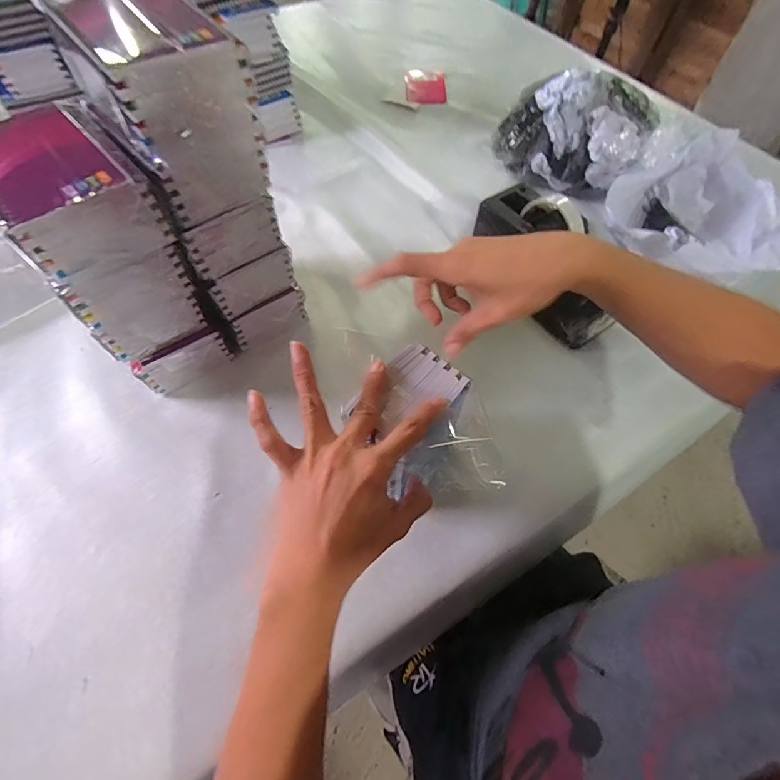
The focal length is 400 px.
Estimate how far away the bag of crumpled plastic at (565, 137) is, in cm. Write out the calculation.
Edge pixels: (617, 75), (532, 187)
True size ~ 20.7 cm
Size in the image = sqrt((617 - 532)**2 + (187 - 75)**2) = 141 px
Distance from the camera = focal length * true size / size in the image = 400 * 20.7 / 141 = 58.7 cm
